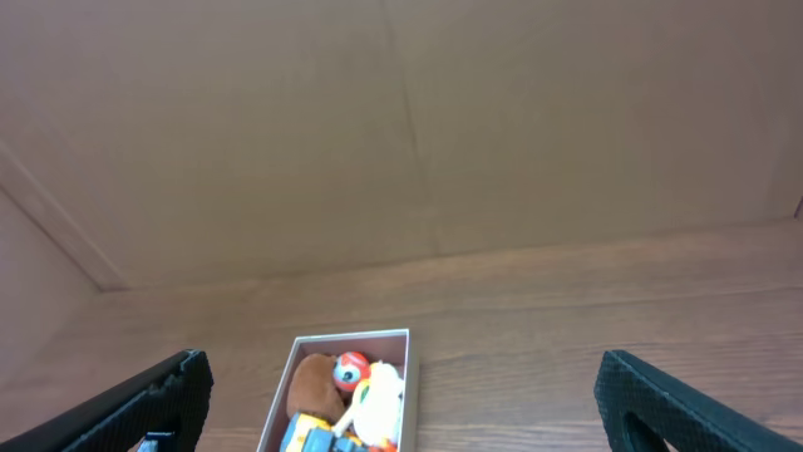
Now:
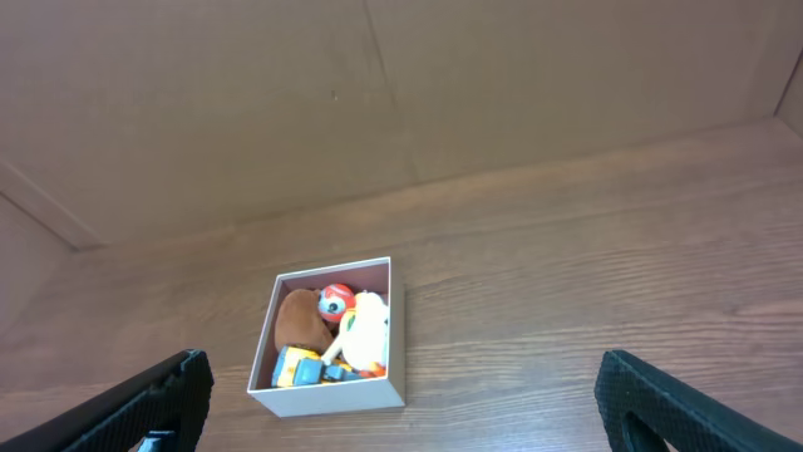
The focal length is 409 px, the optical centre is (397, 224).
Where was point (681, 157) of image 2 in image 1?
[702, 251]
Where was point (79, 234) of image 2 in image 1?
[108, 276]
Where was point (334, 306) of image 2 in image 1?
[349, 375]
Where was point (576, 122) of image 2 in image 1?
[596, 209]
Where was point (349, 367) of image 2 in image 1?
[359, 441]
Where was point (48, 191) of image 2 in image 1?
[88, 234]
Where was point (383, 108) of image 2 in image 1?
[411, 183]
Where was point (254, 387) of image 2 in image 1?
[262, 451]
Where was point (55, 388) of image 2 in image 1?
hidden
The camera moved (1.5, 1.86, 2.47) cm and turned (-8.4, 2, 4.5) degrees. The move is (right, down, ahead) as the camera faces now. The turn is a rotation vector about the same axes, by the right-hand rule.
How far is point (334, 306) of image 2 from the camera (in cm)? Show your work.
Same point in image 1: (349, 375)
Lens distortion: small
Without the rotation = (349, 375) rotated by (8.4, -2, -4.5) degrees = (346, 314)
Shift in x = 346 - 334 = 12 px
Pixels from centre = 346 - 397 = -51 px
Depth = (focal length * move right - pixels from centre * move ahead) / shift = (409 * 1.5 - (-51) * 2.47) / 12 = (613.5 - (-125.97)) / 12 = 739.47 / 12 = 61.6 cm
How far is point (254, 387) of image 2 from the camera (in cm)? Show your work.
Same point in image 1: (262, 451)
Lens distortion: small
Without the rotation = (262, 451) rotated by (8.4, -2, -4.5) degrees = (271, 390)
Shift in x = 271 - 254 = 17 px
Pixels from centre = 271 - 397 = -126 px
Depth = (focal length * move right - pixels from centre * move ahead) / shift = (409 * 1.5 - (-126) * 2.47) / 17 = (613.5 - (-311.22)) / 17 = 924.72 / 17 = 54.4 cm
